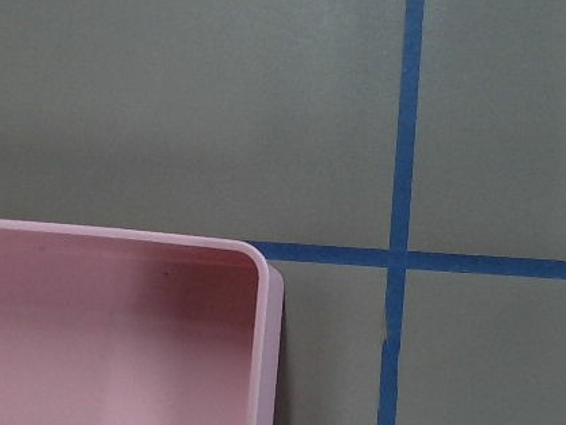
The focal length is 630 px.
(1) what is distance between the spot at pixel (238, 406) and the spot at pixel (266, 10)
Give it in cm.
Solution: Estimated: 23.0 cm.
(2) What depth would a depth sensor at the camera report for the spot at pixel (561, 2), in cm?
Solution: The depth is 35.0 cm.
(3) Camera distance of the spot at pixel (171, 49), in cm?
Solution: I'd estimate 38.2 cm.
(4) Give an estimate of the distance between the spot at pixel (561, 2) and the spot at pixel (3, 323). Give it in cm.
Solution: Best guess: 37.2 cm.
(5) Estimate the true distance between the spot at pixel (468, 49) and the spot at pixel (171, 49). Give it in cm.
Solution: 17.3 cm
